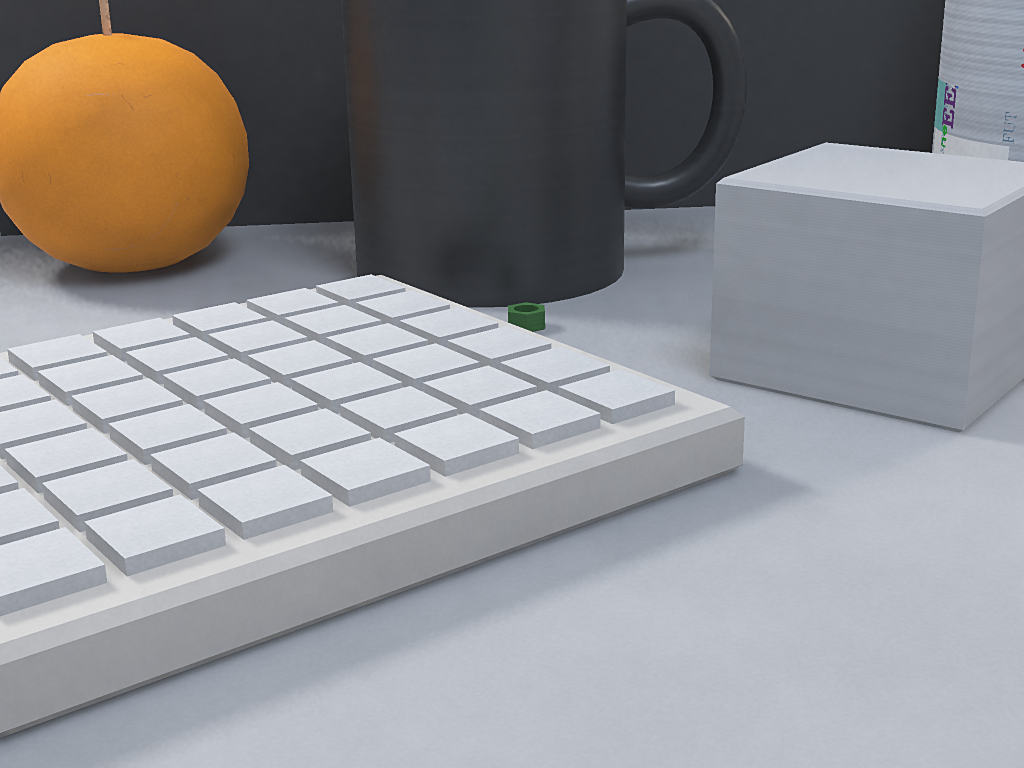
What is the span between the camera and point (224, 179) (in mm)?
399

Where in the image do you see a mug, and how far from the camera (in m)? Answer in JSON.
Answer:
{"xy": [511, 140], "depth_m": 0.361}

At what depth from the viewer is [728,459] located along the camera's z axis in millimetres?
263

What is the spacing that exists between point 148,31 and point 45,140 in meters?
0.09

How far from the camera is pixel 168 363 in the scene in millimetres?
283

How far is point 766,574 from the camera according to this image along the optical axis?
22.7 cm

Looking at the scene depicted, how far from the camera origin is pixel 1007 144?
40.1 centimetres

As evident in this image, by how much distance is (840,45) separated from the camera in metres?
0.47

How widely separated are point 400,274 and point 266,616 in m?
0.19

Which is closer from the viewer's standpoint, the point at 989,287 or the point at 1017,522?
the point at 1017,522

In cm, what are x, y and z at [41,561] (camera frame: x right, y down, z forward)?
(-6.9, 2.6, 19.9)

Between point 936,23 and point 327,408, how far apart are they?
1.019 feet

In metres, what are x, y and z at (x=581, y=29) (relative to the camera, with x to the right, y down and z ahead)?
(0.018, -0.094, 0.360)

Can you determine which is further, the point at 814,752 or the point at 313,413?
the point at 313,413

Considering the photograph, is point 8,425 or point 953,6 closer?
point 8,425

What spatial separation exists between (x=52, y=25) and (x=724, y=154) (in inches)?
8.75

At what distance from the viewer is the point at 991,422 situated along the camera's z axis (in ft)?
0.95

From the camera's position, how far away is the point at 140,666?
0.640 ft

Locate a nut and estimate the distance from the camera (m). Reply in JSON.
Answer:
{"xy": [527, 316], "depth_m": 0.352}
